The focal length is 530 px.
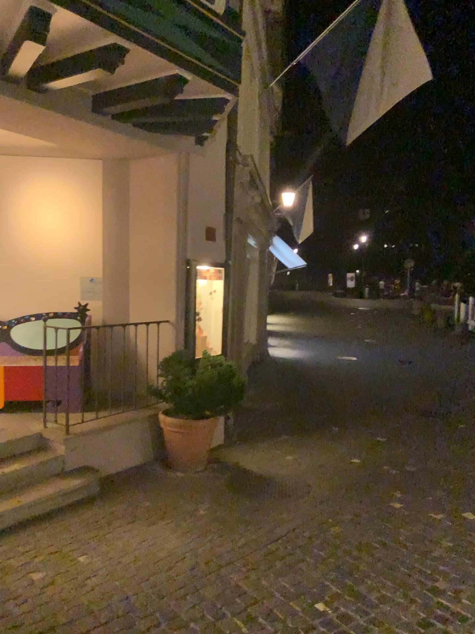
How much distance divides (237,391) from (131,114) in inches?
97.6

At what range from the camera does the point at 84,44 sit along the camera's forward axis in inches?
123

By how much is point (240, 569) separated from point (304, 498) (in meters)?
1.23

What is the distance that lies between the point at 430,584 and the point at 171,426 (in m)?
2.41

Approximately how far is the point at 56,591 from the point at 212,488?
5.62 ft

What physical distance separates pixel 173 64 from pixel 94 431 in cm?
294

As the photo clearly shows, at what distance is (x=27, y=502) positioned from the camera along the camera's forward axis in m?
3.60

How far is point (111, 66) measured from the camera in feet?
11.2

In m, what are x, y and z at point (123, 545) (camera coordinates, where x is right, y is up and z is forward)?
(-0.70, -1.46, 3.29)

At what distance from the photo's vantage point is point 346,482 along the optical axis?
4520 millimetres

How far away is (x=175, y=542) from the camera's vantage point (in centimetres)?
336

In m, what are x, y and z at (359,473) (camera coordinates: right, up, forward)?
(1.10, -1.47, 4.77)

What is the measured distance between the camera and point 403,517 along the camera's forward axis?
3.87 metres

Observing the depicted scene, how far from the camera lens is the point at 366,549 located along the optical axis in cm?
335

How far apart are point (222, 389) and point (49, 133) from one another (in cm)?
258

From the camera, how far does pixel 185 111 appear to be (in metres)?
4.17

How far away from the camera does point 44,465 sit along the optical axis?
4.07 metres

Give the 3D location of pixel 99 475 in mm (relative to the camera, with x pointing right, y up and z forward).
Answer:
(-1115, -1341, 4281)
